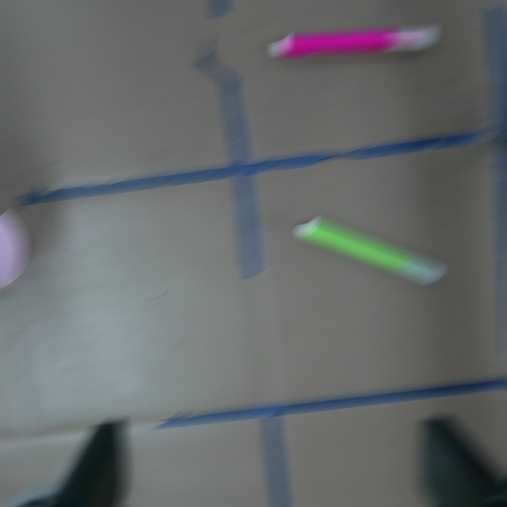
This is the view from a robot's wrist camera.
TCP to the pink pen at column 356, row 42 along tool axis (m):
0.284
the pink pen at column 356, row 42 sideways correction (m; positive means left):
-0.094
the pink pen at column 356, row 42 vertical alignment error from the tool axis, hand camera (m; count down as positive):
-0.217
